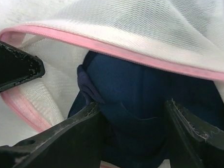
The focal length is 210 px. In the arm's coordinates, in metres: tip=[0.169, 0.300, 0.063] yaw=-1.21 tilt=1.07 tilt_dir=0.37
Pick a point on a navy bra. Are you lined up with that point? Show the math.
Navy bra: pixel (139, 92)
Where the gripper would land if lowered vertically: (135, 103)
Gap right in the image ≈ 0.003 m
Gap up in the image ≈ 0.005 m
Image right, in the arm's axes = (cos(yaw), sin(yaw)) = (cos(-1.21), sin(-1.21)) = (0.353, -0.936)
Image up, in the arm's axes = (-sin(yaw), cos(yaw)) = (0.936, 0.353)
Move = gap right × image right + gap up × image up = 0.003 × (0.353, -0.936) + 0.005 × (0.936, 0.353) = (0.006, -0.001) m
Target = tip + move = (0.169, 0.300) + (0.006, -0.001) = (0.175, 0.299) m
Length of the move = √(0.006² + (-0.001)²) = 0.006 m
Lined up (within 0.02 m)? 0.006 < 0.02, so yes
